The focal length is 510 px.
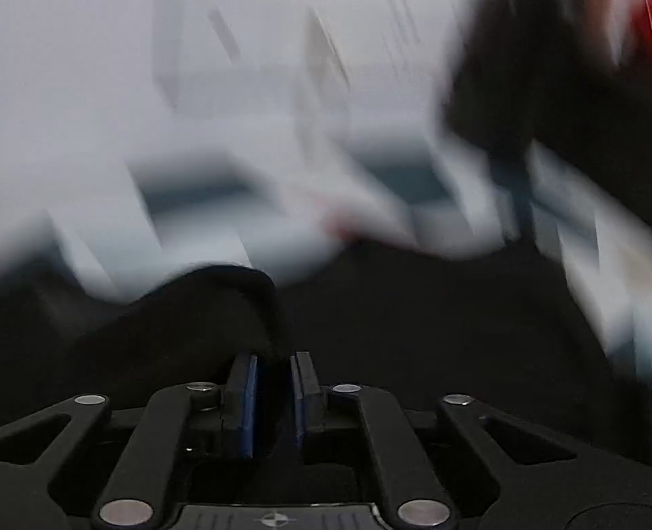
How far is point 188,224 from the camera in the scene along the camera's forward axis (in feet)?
1.154

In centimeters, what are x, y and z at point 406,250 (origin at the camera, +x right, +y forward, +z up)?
(5.3, 33.2, 0.9)

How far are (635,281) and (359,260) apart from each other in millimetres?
272

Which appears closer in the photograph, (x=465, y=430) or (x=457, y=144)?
(x=465, y=430)

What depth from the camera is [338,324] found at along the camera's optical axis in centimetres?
27.4

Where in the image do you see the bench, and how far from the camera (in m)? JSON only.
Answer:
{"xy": [203, 201], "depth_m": 0.380}

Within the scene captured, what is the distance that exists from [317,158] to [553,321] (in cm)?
26.7

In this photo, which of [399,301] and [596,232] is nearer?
[399,301]

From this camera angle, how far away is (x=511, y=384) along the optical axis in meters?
0.255

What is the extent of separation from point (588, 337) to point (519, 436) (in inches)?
9.40

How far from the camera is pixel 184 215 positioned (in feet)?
1.180

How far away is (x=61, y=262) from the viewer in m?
0.294

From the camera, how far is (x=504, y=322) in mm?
287

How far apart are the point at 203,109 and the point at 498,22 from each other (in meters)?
0.299

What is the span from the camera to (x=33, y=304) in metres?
0.245

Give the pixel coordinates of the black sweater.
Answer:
(203, 318)

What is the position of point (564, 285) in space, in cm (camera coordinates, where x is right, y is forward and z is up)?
(15.8, 31.2, -1.5)

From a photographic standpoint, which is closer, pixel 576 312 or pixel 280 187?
pixel 576 312

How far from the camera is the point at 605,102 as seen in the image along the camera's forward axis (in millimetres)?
492
